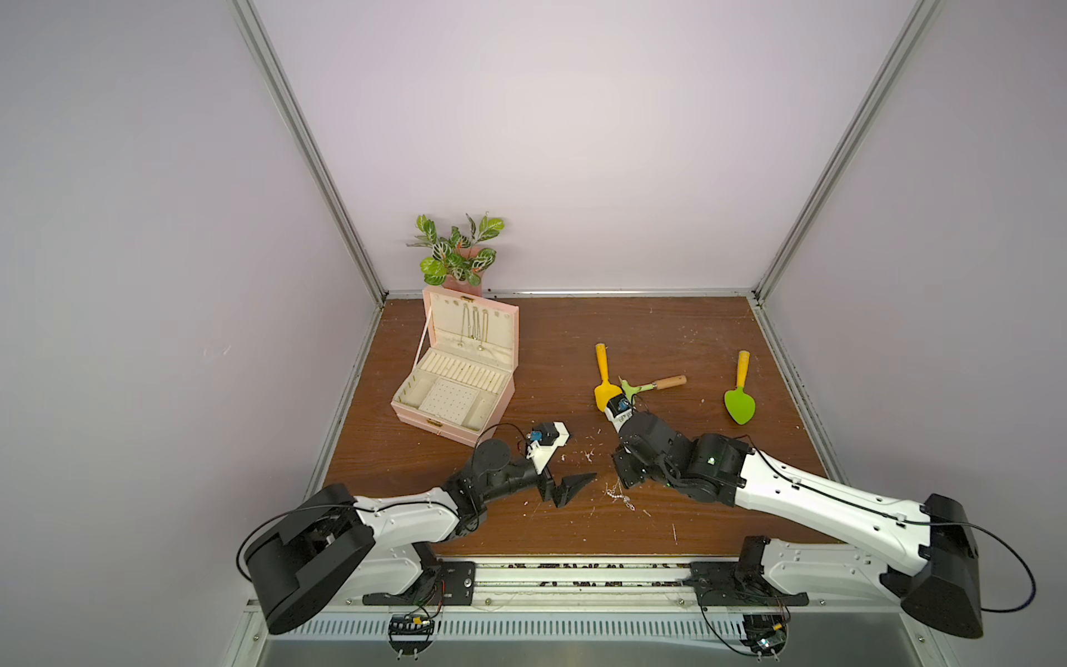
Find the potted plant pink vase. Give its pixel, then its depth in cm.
(457, 263), 90.6 cm
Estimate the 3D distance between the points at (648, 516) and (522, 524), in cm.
26.0
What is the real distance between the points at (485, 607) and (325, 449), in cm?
53.7
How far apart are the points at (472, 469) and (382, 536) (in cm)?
16.1
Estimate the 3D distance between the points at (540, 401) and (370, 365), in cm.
48.1
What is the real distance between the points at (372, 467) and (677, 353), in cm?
81.0
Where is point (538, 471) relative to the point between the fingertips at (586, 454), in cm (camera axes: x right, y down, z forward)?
-8.9, 1.1, -5.9
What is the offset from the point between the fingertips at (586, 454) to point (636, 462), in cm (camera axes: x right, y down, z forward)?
7.3, -1.8, -10.3
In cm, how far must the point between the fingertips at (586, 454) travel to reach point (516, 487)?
14.8
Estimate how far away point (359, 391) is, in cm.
103.7
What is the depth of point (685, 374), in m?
1.029
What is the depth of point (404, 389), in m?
0.945
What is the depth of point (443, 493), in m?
0.627
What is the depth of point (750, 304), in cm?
123.1
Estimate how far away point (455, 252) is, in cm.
101.7
